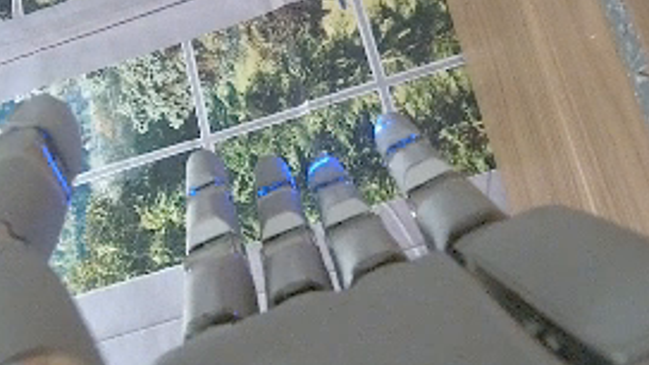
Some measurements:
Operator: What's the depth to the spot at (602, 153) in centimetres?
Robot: 34.8 cm
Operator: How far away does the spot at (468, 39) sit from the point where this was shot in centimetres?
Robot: 54.5 cm
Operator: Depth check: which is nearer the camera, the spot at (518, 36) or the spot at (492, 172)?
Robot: the spot at (518, 36)
